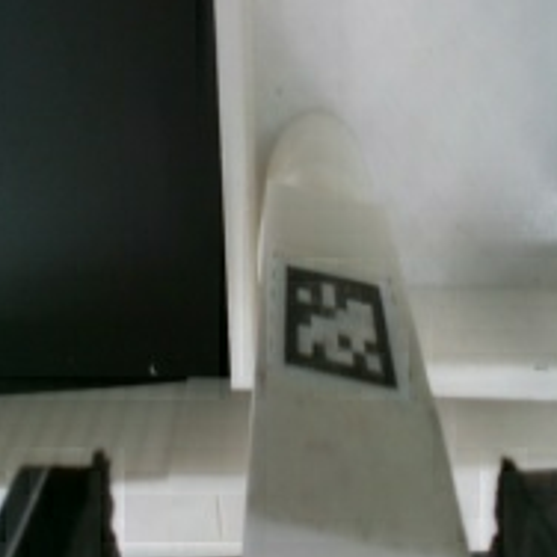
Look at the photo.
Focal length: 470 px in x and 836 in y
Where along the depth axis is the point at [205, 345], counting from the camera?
Approx. 174 mm
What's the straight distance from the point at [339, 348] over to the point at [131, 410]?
Approx. 112 mm
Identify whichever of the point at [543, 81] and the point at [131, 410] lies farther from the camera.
The point at [131, 410]
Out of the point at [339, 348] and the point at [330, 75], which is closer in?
The point at [339, 348]
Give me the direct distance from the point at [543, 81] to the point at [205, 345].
Approx. 121 mm
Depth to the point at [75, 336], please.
Approx. 175 mm
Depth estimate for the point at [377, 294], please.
Approx. 95 mm
